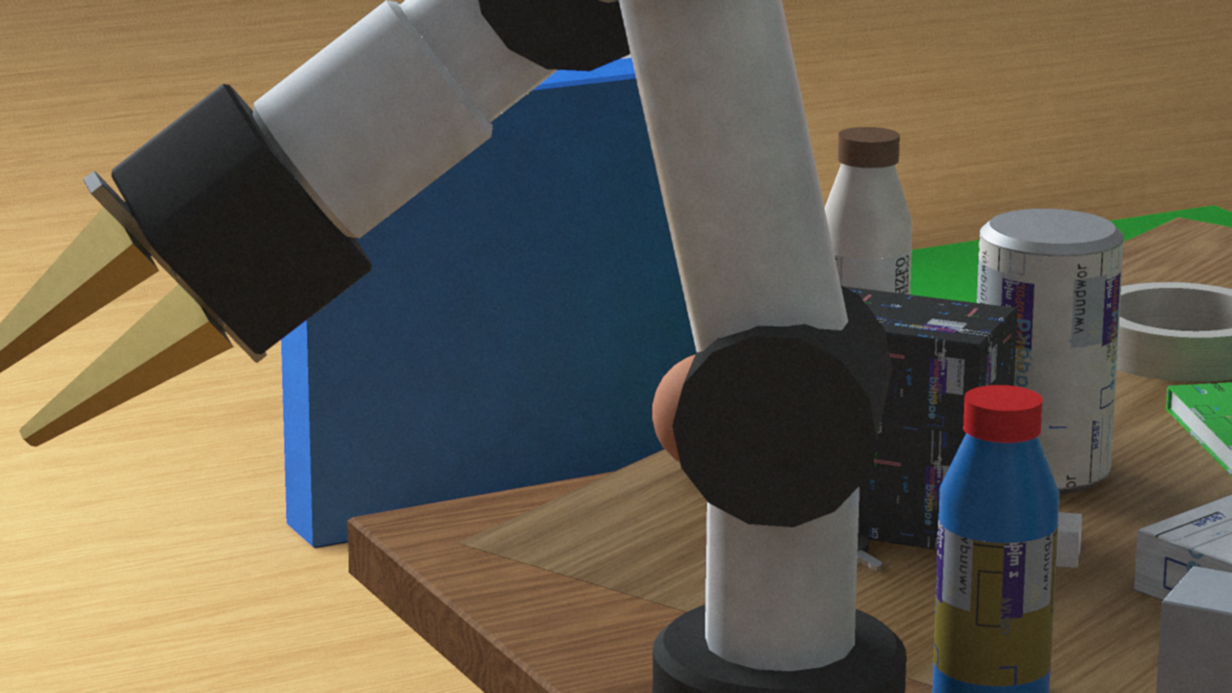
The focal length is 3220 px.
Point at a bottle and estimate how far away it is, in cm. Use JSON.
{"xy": [996, 551], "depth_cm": 124.3}
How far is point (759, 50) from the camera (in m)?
1.160
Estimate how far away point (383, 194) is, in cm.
124.8
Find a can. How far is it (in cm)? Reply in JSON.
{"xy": [1062, 327], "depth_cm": 147.2}
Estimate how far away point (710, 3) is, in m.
1.150
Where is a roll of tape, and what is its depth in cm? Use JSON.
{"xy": [1161, 338], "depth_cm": 165.4}
